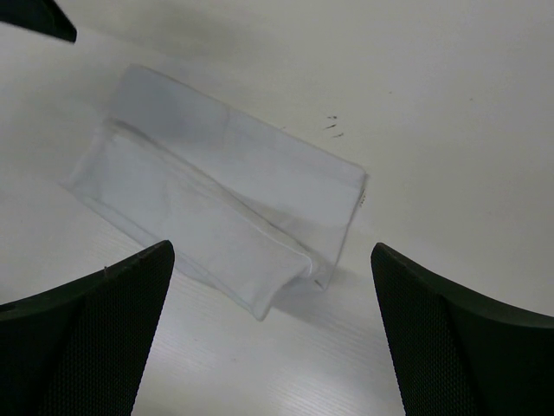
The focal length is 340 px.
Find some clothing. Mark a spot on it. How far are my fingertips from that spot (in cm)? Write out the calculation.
Where the fingertips would meet: pixel (271, 249), depth: about 14.9 cm
Clothing: pixel (225, 191), depth: about 38.0 cm
Ahead = object depth - fingertip depth = 38.0 - 14.9 = 23.1 cm
Right of the fingertips: about -6.0 cm
Down from the fingertips: about -3.5 cm
Total distance = sqrt(ahead^2 + right^2 + down^2) = sqrt(23.1^2 + (-6.0)^2 + (-3.5)^2) = 24.1 cm
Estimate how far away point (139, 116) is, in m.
0.40
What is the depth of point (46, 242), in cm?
38.8
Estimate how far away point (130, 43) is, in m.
0.42
